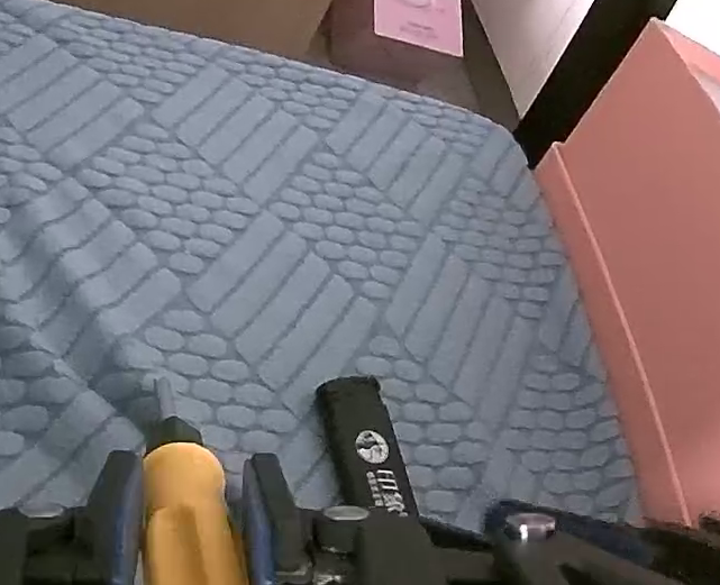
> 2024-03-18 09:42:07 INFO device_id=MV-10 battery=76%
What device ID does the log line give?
MV-10
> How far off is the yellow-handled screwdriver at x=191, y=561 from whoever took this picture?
Somewhere near 130 mm.
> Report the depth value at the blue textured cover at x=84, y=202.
Roughly 304 mm from the viewpoint.
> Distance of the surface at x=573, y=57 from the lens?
Maybe 451 mm.
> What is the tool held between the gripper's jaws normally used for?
Turning screws
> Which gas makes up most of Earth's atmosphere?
Nitrogen
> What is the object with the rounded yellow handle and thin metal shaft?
A screwdriver
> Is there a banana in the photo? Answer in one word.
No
